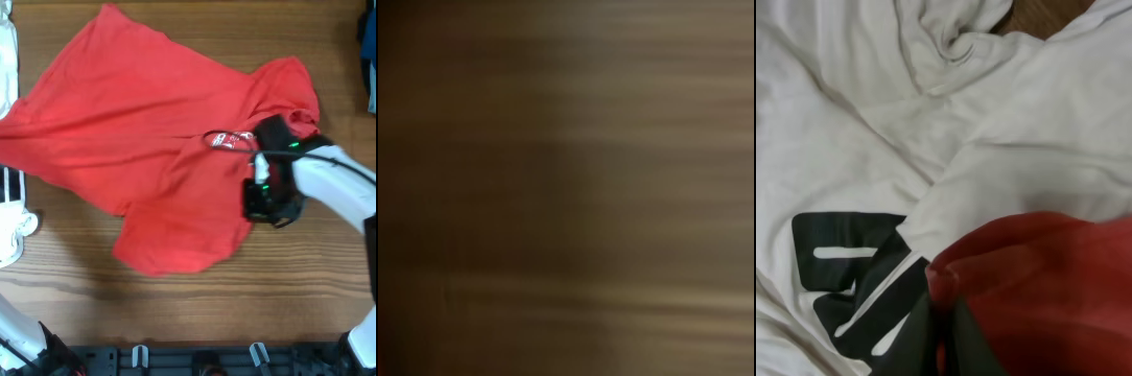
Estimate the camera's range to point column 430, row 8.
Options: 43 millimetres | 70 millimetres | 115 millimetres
70 millimetres
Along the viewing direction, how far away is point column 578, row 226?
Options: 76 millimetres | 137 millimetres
76 millimetres
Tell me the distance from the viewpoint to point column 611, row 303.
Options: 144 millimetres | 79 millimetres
79 millimetres
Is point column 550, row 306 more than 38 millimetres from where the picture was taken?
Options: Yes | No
Yes
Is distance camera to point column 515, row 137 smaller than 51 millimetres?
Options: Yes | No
No
